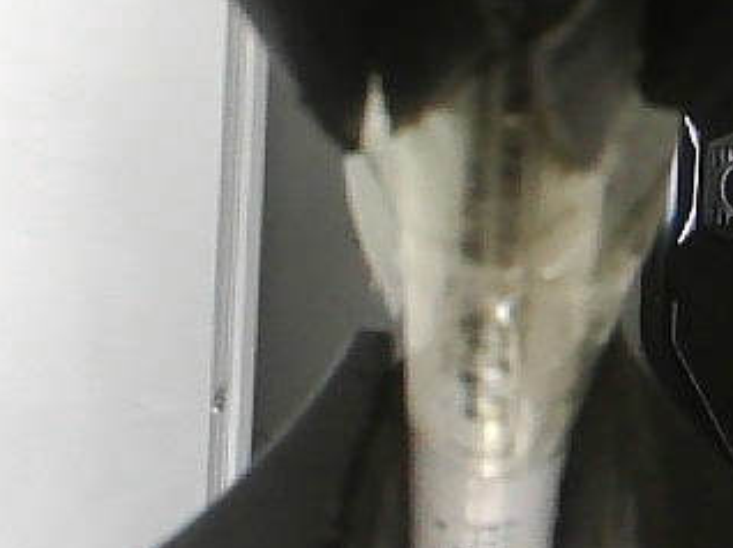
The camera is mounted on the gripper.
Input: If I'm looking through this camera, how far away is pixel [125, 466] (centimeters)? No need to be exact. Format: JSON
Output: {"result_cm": 36}
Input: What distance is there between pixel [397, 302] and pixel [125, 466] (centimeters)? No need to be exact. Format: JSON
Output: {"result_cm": 28}
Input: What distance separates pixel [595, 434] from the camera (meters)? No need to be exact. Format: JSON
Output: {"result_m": 0.10}
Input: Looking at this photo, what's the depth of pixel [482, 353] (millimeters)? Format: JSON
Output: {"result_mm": 96}
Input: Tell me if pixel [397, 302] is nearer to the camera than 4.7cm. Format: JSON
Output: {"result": false}
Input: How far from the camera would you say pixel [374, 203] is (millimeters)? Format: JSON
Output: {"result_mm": 88}
